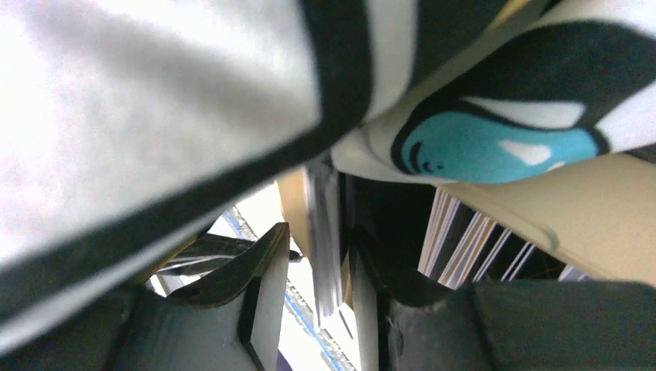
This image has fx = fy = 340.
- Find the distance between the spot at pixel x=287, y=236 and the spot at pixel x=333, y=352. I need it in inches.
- I get 13.6 inches.
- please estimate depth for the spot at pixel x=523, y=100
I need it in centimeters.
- About 3.9 centimeters from the camera.
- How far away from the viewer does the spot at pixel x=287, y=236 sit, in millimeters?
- It's about 135 millimeters away.
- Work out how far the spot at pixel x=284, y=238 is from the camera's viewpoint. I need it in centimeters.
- Depth: 12.7 centimeters.
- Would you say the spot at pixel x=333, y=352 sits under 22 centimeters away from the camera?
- no
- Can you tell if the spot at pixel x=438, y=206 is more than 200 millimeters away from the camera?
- no
